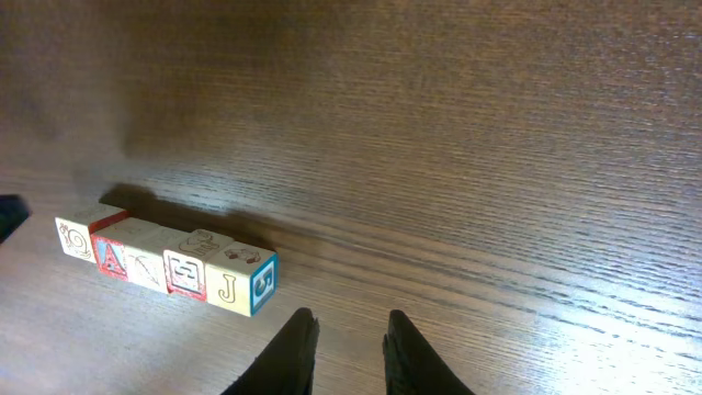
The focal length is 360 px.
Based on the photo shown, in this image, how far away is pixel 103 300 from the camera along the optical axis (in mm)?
303

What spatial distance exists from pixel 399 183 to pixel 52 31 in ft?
0.79

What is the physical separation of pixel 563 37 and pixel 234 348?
27.6 centimetres

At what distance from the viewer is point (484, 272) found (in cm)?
18.1

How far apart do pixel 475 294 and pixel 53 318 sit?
0.39m

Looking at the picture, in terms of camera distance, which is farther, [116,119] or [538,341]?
[116,119]

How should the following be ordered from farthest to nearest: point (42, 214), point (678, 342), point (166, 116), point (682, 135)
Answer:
point (42, 214) > point (166, 116) > point (678, 342) > point (682, 135)

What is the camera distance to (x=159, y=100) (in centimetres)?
21.4

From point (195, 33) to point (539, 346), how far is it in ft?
0.81

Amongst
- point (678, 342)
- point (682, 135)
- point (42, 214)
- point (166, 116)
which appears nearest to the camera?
point (682, 135)

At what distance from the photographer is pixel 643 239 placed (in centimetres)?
15.2

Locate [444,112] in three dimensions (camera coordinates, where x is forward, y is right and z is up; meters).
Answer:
(0.162, 0.044, 0.038)

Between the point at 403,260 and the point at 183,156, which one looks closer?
the point at 403,260

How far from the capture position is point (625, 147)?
14.4 centimetres

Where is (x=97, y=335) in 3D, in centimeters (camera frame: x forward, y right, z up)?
(32.6, -23.2, -12.8)

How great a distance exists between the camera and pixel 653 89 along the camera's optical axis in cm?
13.5

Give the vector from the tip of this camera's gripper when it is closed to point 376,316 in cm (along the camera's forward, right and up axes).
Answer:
(11.8, 1.7, -3.7)

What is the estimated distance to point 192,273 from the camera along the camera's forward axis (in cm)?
20.9

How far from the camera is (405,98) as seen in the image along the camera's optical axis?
166mm

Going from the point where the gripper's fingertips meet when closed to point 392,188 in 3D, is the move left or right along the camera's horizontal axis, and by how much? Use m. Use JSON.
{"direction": "right", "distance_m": 0.023}

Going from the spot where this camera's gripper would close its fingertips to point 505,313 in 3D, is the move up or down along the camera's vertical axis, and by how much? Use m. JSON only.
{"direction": "down", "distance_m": 0.026}

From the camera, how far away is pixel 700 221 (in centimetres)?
14.3

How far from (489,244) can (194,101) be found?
18.0 cm

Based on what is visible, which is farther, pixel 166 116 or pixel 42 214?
pixel 42 214

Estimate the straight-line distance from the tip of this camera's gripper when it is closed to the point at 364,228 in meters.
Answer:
0.10

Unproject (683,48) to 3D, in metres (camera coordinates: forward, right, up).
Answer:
(0.128, 0.122, 0.054)
